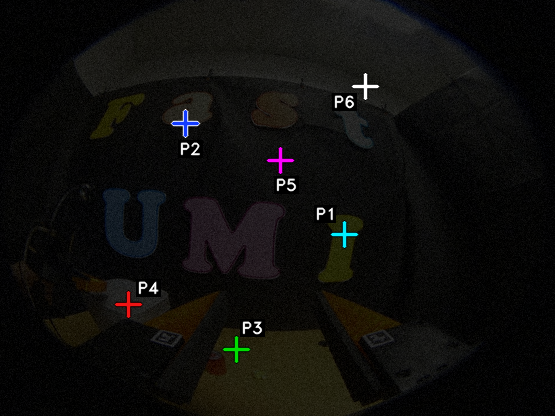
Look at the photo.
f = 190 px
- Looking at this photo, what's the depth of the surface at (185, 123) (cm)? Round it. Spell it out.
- sixty-five centimetres
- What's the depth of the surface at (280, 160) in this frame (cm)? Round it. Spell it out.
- sixty-nine centimetres
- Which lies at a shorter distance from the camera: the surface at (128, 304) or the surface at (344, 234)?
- the surface at (128, 304)
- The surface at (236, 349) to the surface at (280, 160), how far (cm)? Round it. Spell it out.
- eighty-five centimetres
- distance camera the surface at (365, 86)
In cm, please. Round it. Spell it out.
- one hundred forty-two centimetres
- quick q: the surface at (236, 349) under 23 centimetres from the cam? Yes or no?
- no
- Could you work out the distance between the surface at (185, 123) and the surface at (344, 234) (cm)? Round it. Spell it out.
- eighty-five centimetres
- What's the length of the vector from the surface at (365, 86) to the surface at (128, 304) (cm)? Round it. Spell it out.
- two hundred forty-six centimetres
